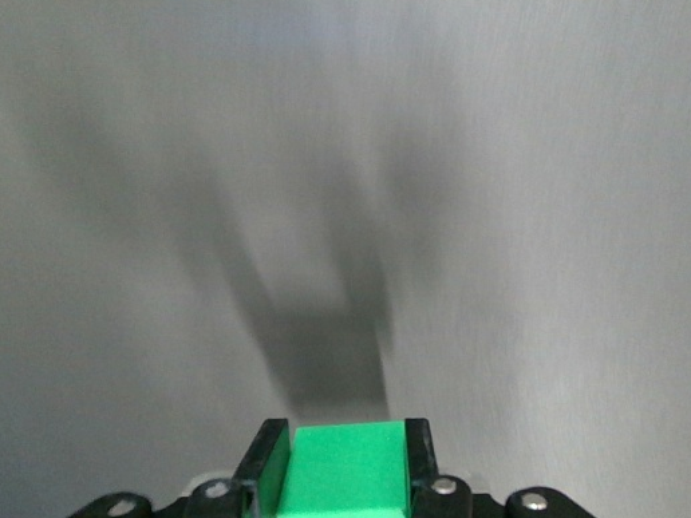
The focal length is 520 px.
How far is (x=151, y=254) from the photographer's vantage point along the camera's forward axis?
0.20 metres

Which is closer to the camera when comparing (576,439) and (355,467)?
(355,467)

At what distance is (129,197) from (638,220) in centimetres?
17.6

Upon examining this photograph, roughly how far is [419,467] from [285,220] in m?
0.10

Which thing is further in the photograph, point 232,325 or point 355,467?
point 232,325

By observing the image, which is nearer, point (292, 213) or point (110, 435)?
point (292, 213)

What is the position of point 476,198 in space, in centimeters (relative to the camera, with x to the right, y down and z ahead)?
(4.4, -2.0, 17.3)

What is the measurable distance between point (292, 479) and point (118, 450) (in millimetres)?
121

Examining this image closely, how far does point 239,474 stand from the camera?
0.13m

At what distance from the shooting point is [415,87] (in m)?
0.17

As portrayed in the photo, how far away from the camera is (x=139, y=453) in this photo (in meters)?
0.22

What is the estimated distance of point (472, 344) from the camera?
189 millimetres

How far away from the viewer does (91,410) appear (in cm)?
21.9

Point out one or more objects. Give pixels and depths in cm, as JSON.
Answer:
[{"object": "green cube", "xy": [344, 499], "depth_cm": 13.0}]

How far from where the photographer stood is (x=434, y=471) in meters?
0.12

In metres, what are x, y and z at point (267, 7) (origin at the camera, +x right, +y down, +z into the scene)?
(-0.024, -0.078, 0.165)

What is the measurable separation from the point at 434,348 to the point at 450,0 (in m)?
0.12

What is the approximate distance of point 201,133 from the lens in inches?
7.05
